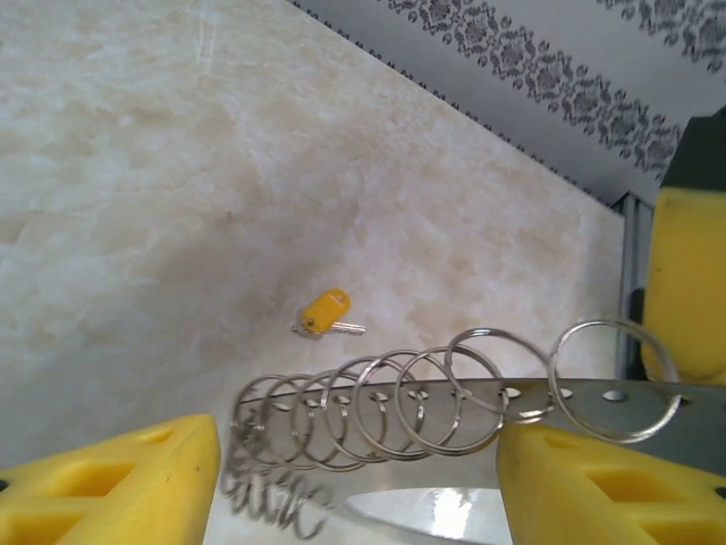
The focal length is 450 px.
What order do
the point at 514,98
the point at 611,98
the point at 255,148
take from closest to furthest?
the point at 255,148
the point at 611,98
the point at 514,98

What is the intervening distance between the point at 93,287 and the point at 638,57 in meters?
0.647

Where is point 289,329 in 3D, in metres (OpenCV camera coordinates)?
(-0.047, 0.038, 0.319)

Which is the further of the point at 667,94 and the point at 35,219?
the point at 667,94

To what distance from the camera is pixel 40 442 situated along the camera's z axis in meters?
0.228

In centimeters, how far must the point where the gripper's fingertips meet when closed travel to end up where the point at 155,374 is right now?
21.4

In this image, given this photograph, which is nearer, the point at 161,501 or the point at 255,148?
the point at 161,501

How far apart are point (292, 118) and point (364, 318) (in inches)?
9.51

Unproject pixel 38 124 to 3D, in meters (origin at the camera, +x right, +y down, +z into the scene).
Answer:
(-0.249, -0.119, 0.346)

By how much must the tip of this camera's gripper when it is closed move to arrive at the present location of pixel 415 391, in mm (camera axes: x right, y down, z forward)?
(13, -9, 6)

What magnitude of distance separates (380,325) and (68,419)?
21.1cm

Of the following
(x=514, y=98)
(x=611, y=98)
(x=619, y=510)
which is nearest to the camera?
(x=619, y=510)

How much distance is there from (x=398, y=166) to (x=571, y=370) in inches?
10.44

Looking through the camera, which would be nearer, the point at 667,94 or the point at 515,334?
the point at 515,334

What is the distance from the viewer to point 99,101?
1.257ft

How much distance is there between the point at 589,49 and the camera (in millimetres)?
567

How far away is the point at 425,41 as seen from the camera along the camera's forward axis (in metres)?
0.649

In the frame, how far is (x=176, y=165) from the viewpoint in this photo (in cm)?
37.2

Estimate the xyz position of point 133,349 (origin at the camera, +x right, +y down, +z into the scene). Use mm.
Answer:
(-136, 45, 272)

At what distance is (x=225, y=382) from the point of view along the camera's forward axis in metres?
0.281

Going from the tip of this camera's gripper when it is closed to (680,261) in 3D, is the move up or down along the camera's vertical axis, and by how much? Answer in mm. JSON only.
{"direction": "up", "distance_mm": 37}

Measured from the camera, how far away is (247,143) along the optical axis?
420 millimetres

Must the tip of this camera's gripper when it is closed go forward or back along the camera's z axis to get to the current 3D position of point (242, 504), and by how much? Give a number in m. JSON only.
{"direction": "forward", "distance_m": 0.145}

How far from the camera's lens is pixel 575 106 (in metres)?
0.611

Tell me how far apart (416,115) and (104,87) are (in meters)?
0.348

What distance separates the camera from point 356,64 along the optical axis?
0.589m

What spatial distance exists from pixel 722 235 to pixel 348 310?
27.8cm
